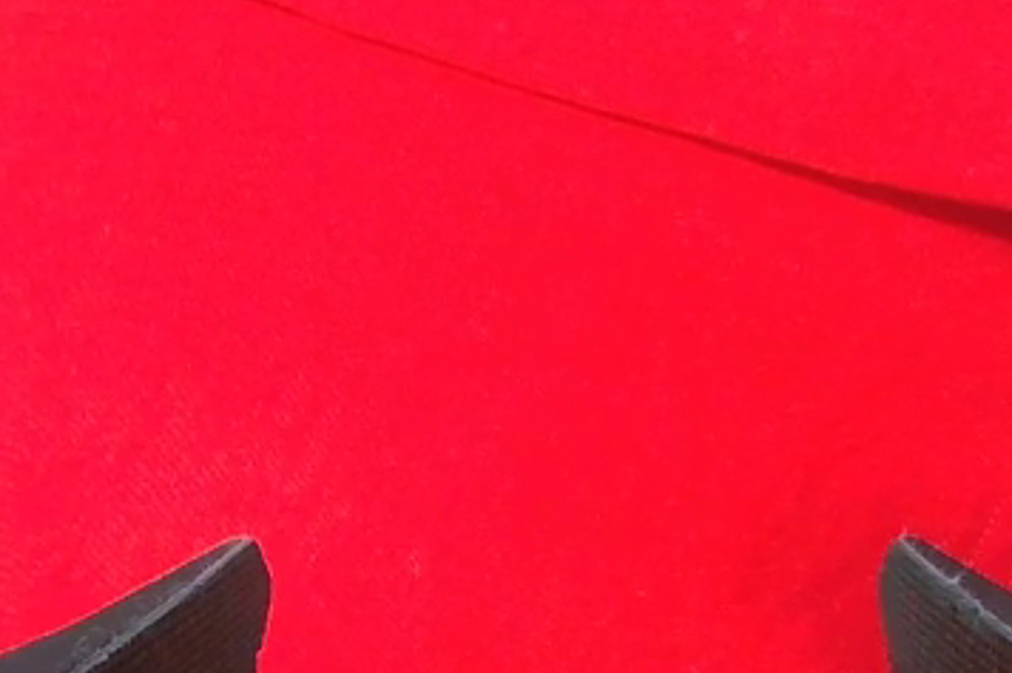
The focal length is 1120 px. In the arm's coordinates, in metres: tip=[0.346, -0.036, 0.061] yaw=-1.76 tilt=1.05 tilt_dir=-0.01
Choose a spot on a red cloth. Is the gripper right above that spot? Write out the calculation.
Red cloth: pixel (569, 183)
Spot straight below the gripper: (656, 571)
Error right in the picture ≈ -0.015 m
Error up in the picture ≈ 0.072 m
Picture right, in the arm's axes = (cos(yaw), sin(yaw)) = (cos(-1.76), sin(-1.76)) = (-0.188, -0.982)
Picture up, in the arm's axes = (-sin(yaw), cos(yaw)) = (0.982, -0.188)
Move = error right × picture right + error up × picture up = -0.015 × (-0.188, -0.982) + 0.072 × (0.982, -0.188) = (0.074, 0.001) m
Target = tip + move = (0.346, -0.036) + (0.074, 0.001) = (0.420, -0.035) m
Length of the move = √(0.074² + 0.001²) = 0.074 m
Lined up (within 0.02 m)? 0.074 ≥ 0.02, so no
